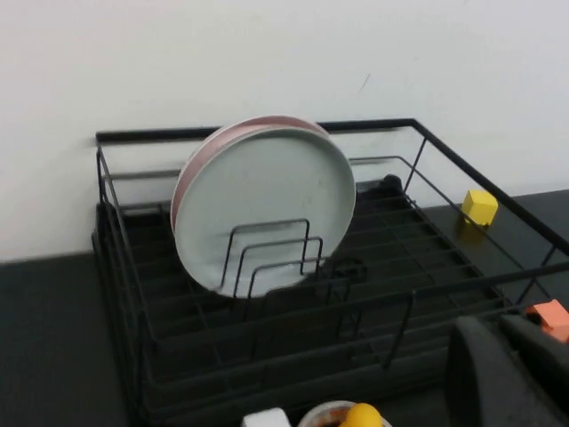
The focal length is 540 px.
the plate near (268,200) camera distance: 23.9 in.
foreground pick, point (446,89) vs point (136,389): Point (136,389).
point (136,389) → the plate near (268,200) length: 9.7 in.
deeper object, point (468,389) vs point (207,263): Point (207,263).
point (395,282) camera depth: 27.3 in.
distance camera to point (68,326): 22.8 in.
